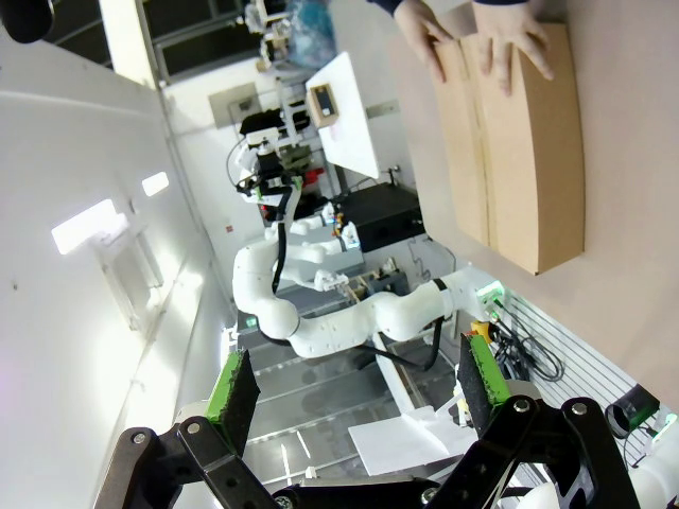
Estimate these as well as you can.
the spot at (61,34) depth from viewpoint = 3800 mm
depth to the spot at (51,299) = 1882 mm
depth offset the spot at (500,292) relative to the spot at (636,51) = 780 mm
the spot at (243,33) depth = 5793 mm
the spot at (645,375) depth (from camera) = 438 mm
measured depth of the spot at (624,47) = 316 mm
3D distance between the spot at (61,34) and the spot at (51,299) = 4595 mm
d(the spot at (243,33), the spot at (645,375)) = 7117 mm
